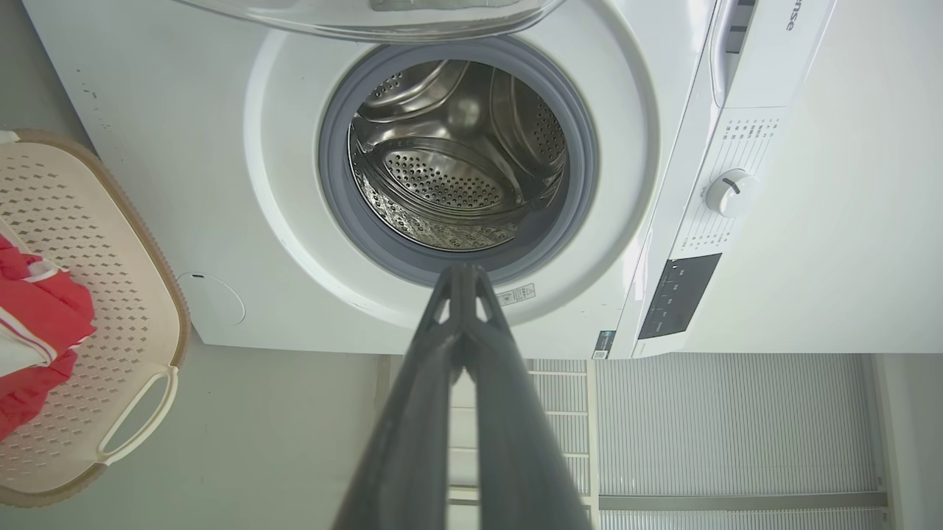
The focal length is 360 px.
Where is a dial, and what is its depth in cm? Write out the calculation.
Position in the image: (734, 190)
Edge pixels: (719, 213), (746, 172)
Size in pixels = √((746 - 719)² + (213 - 172)²) = 49 px
Actual size ≈ 5.6 cm
Distance = focal length · actual size / size in pixels = 360 · 5.6 / 49 = 41.1 cm
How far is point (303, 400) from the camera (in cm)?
106.2
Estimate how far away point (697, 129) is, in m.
0.397
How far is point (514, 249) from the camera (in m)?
0.532
